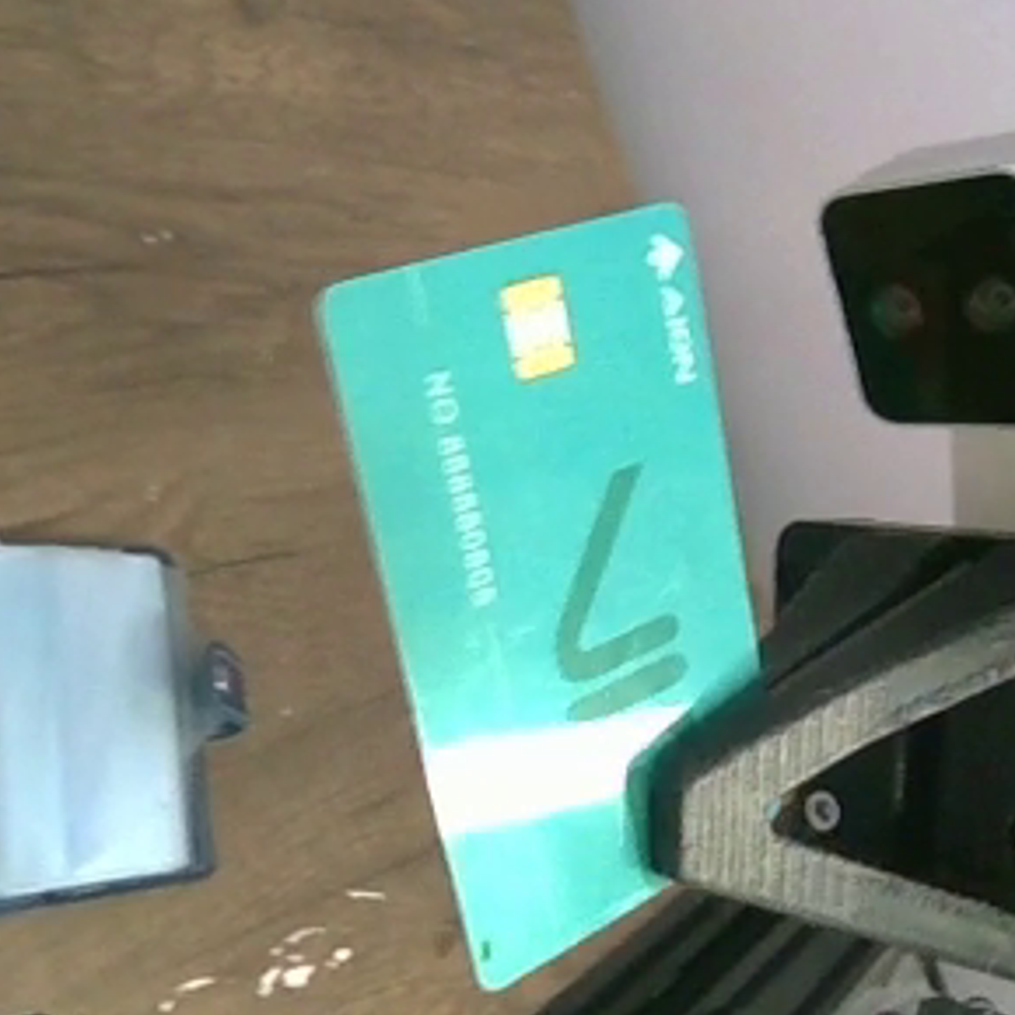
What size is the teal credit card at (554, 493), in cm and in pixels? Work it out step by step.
Actual span ≈ 8.4 cm
Edges: (496, 247), (650, 894)
Span in pixels = √((650 - 496)² + (894 - 247)²) = 665 px
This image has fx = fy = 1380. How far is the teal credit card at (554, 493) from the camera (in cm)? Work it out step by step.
Depth = focal length × actual span / span in pixels = 1380 × 8.4 / 665 = 17.4 cm
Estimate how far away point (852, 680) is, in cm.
18.4
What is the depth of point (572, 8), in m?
0.729
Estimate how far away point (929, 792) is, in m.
0.218
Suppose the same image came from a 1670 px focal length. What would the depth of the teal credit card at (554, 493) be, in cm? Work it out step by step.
Depth = focal length × actual span / span in pixels = 1670 × 8.4 / 665 = 21.1 cm
